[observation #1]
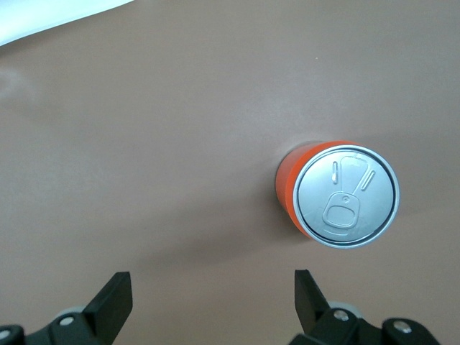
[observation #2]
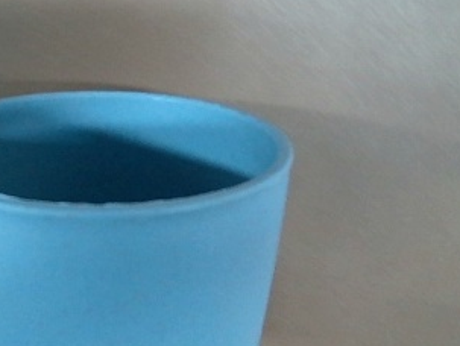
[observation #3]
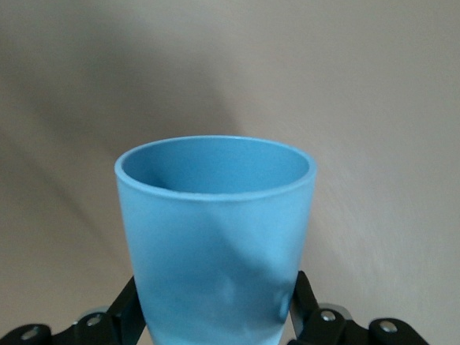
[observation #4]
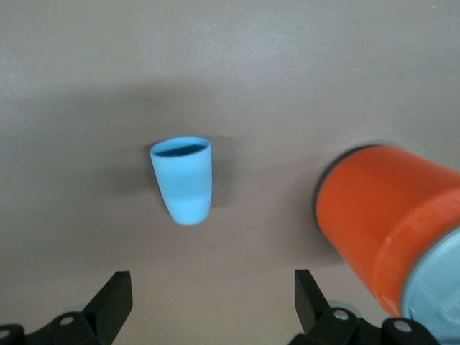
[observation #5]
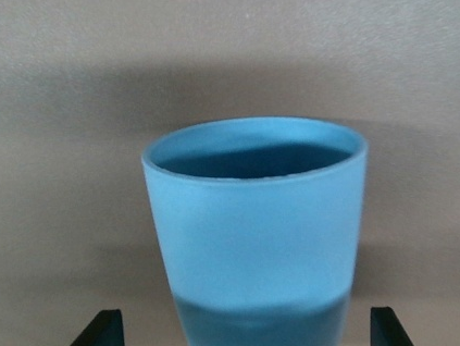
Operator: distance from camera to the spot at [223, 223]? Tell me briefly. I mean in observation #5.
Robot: The spot at [223, 223] sits about 5.0 inches away.
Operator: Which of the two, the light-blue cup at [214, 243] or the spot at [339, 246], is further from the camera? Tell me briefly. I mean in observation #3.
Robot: The spot at [339, 246].
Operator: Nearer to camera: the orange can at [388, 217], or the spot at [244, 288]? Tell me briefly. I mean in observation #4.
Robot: The orange can at [388, 217].
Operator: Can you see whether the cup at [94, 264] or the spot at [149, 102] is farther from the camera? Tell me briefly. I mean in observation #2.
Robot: It's the spot at [149, 102].
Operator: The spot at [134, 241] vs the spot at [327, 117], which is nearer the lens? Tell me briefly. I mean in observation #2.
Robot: That would be the spot at [134, 241].
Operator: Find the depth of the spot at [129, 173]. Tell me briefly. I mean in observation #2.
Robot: The depth is 6.4 inches.
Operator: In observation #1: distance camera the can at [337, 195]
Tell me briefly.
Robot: 17.2 inches from the camera.
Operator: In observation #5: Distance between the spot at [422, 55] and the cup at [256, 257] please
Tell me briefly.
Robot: ~4.0 inches
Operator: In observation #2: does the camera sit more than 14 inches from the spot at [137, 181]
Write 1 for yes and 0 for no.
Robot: 0
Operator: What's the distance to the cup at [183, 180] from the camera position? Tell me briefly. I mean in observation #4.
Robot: 13.3 inches or so.
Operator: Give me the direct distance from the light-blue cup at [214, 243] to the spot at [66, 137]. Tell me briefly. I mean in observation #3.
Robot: Approximately 8.4 inches.
